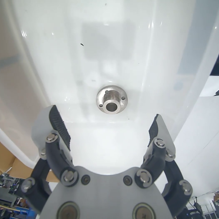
As the crow flies, the metal flanged hub seen at 112,101 to the spot at 128,147 is 171 mm.
As the crow flies, the spot at 167,81 to the spot at 179,58 is 35 mm.
As the crow flies, the spot at 163,62 to the spot at 10,200 is 4385 mm.
